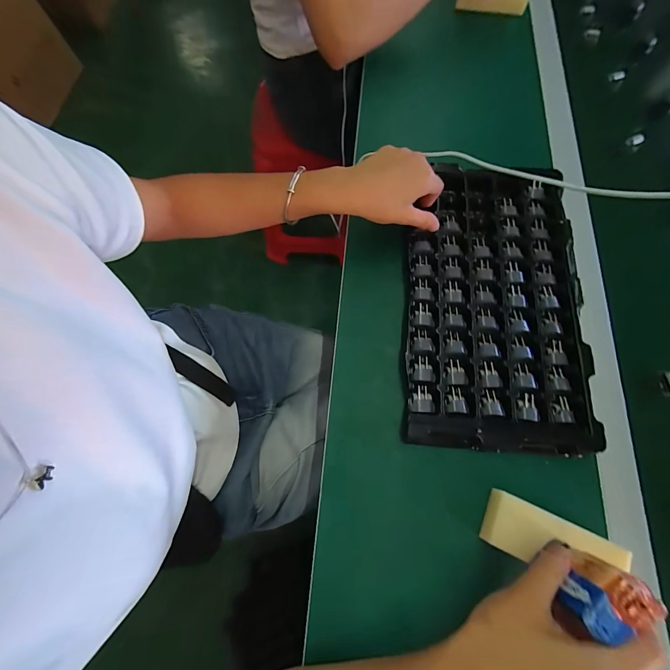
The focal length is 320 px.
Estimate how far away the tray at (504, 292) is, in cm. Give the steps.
Edge pixels: (502, 174), (502, 451)
True size: about 34.0 cm
Apparent size = 451 - 174 = 277 px
Distance from the camera = focal length * true size / apparent size = 320 * 34.0 / 277 = 39.3 cm
